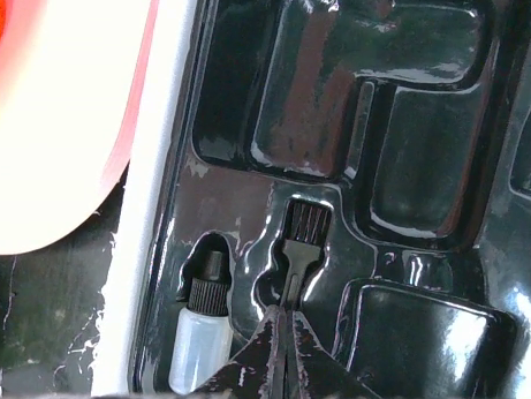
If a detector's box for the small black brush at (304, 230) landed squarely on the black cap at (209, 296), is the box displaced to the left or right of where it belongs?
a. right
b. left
b.
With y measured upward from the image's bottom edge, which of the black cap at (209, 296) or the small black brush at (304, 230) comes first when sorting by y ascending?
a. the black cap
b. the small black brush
a.
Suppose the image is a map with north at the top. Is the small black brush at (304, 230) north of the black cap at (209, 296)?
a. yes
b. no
a.
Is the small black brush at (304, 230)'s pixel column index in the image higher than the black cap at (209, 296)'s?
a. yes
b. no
a.
